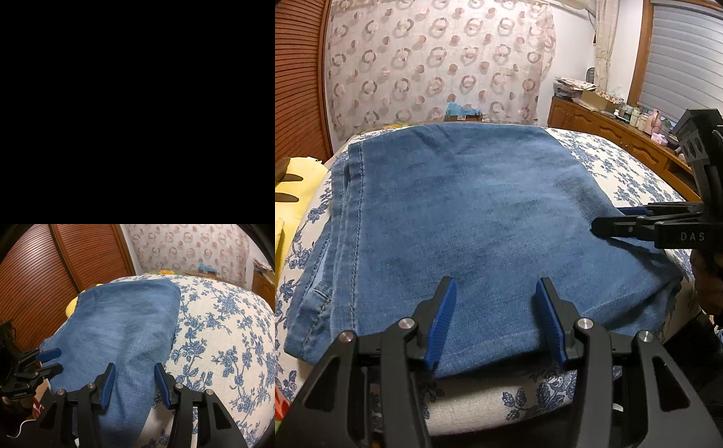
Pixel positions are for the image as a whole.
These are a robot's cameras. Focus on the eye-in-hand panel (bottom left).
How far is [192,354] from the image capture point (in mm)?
127

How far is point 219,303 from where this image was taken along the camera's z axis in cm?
17.1

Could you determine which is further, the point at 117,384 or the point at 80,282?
the point at 80,282

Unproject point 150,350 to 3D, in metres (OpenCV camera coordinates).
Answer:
(0.017, 0.013, 0.112)

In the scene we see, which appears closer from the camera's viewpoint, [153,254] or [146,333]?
[146,333]

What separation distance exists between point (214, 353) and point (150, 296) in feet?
0.429

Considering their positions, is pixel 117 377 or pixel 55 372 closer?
pixel 117 377

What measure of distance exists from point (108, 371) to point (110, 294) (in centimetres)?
16.4

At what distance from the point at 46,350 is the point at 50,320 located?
2.072 feet

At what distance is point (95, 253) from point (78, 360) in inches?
40.35

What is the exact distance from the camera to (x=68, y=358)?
0.505 feet

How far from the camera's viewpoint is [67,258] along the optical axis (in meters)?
0.520

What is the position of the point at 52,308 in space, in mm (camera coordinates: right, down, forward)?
(-620, -226, 604)

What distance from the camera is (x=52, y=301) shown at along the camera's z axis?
0.586 m

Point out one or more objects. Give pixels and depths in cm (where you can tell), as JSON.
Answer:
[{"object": "wooden louvred door", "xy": [51, 267]}, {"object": "floral bedspread", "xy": [223, 336], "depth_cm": 12.5}]

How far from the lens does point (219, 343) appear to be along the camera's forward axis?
121mm

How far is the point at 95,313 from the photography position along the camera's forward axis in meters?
0.200

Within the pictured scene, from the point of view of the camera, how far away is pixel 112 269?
0.937 metres
